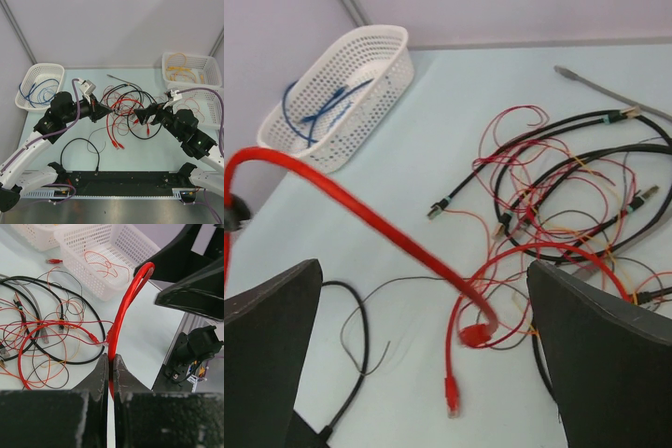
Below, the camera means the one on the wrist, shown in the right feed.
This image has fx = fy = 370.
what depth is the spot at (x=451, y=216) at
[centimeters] 53.9
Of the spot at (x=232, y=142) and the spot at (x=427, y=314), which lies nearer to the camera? spot at (x=427, y=314)
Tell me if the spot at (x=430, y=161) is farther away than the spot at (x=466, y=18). no
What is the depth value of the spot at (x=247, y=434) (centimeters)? 8.5
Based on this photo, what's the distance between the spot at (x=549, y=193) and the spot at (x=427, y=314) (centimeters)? 22.2
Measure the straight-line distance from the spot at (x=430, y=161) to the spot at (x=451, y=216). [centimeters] 12.3
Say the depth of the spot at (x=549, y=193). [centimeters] 47.8
